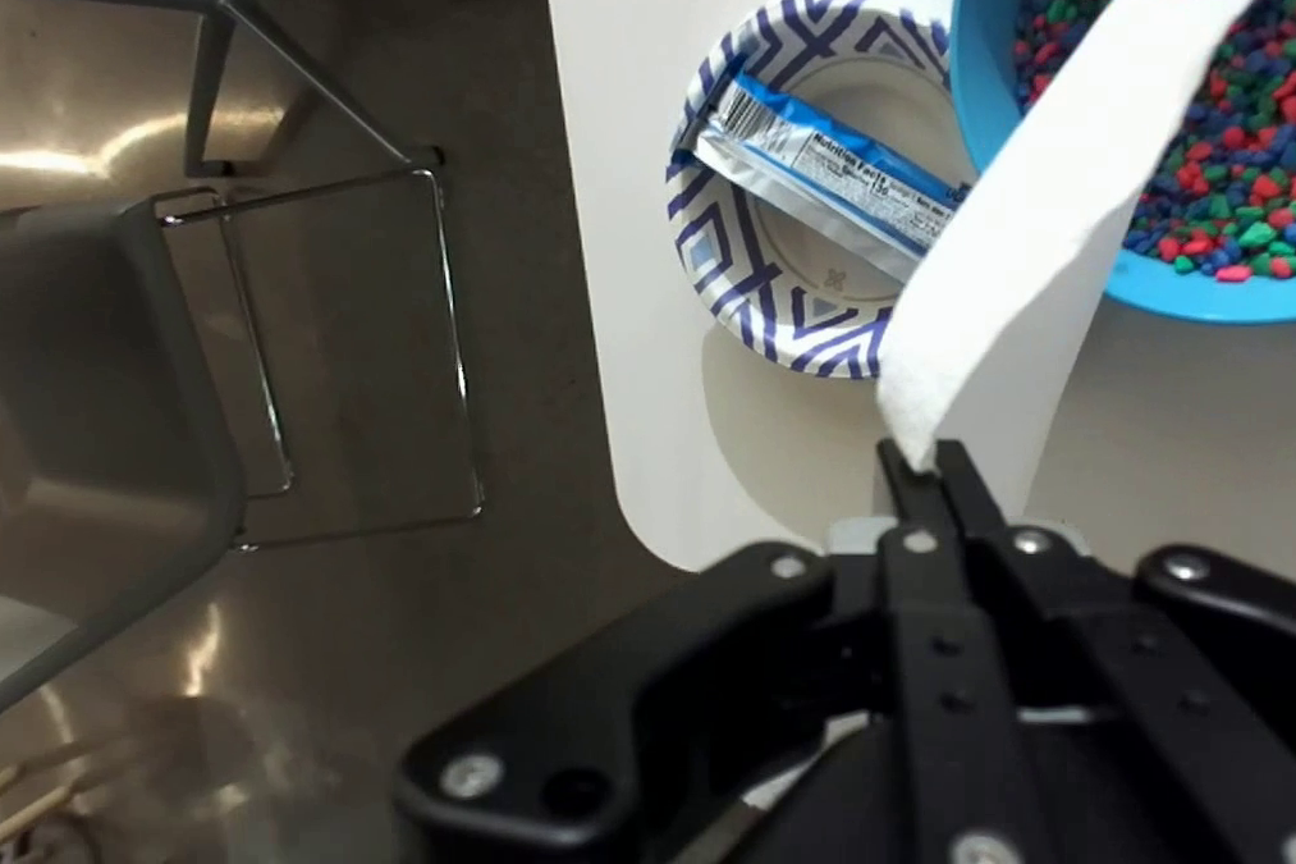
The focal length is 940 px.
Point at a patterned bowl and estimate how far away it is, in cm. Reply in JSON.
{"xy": [752, 279], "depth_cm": 39.6}
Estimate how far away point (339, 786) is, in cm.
175.2
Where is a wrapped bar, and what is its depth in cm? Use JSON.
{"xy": [832, 169], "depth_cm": 35.7}
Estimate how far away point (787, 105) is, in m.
0.355
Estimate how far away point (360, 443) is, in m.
1.528
